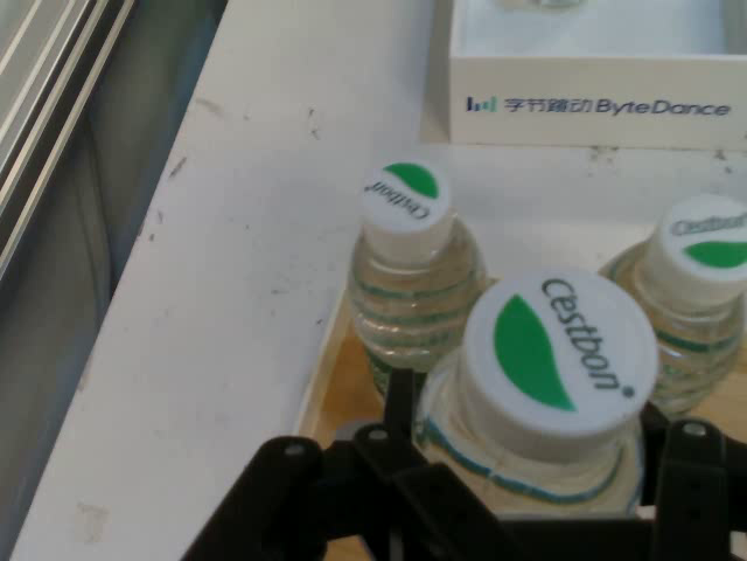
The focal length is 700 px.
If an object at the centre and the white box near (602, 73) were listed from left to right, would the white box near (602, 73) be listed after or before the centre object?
After.
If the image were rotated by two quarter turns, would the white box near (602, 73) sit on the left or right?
Left.
